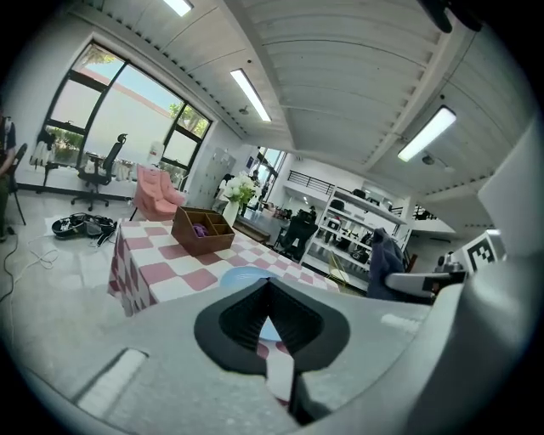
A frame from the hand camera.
Find the distance between the spot at pixel (x=201, y=134) and the camera. Measure in m. Just the number. Answer: 2.89
Could you work out the distance between the spot at pixel (x=201, y=134) and the plate located at (x=245, y=276) (m)? Just the number. Answer: 3.87
Looking at this photo, would you say the spot at pixel (x=341, y=234) is nearer to the camera than the plate located at (x=245, y=276)? Write 1 for yes and 0 for no. Answer: 0
Compute the depth of the spot at pixel (x=172, y=148) in camera coordinates. Measure in m. Just the number. Answer: 2.43
How far is it from the spot at pixel (x=326, y=116) over to the spot at pixel (x=349, y=177) (m)? Just the number. Answer: 2.80
Depth estimate for the spot at pixel (x=303, y=112), please. Measure in m. Just the number. Answer: 2.00
how far away is the spot at pixel (x=349, y=177) from the camera in this shot
Measure in m. Just the number. Answer: 3.98
Which is more close to camera, the spot at pixel (x=326, y=116) or the spot at pixel (x=328, y=172)? Answer: spot at pixel (x=326, y=116)
